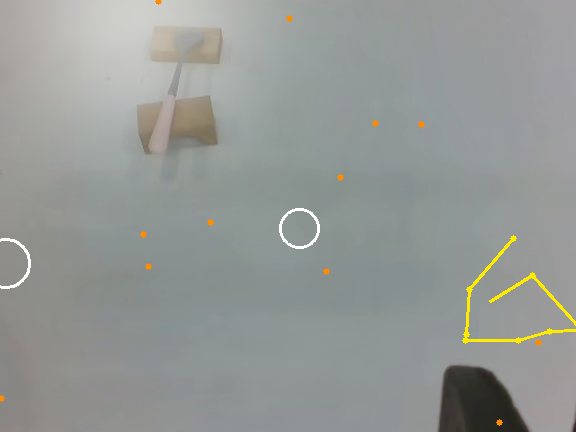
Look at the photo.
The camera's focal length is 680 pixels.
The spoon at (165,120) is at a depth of 21.8 inches.
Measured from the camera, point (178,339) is 19.4 inches away.
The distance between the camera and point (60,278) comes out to 20.2 inches.
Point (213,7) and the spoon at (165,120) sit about 6.4 inches from each other.
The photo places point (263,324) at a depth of 19.7 inches.
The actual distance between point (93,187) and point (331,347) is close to 9.1 inches.
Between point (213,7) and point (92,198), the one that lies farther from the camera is point (213,7).
